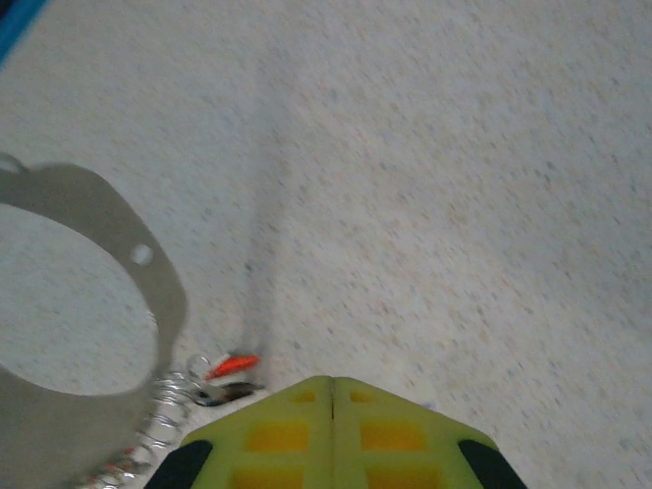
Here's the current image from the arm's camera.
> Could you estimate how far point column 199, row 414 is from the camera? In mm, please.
289 mm
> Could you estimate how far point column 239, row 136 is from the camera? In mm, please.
343 mm
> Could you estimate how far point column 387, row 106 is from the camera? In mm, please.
305 mm
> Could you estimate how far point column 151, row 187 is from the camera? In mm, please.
359 mm
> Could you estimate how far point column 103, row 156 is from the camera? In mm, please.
389 mm
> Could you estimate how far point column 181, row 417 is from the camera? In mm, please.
292 mm
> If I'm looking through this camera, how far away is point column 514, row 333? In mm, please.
239 mm
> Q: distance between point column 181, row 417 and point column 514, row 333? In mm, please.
238 mm
